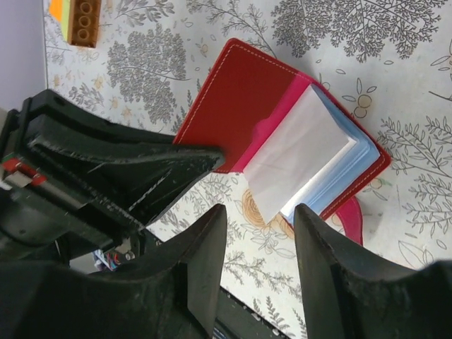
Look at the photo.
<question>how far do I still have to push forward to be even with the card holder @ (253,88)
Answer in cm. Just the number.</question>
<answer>9.9</answer>
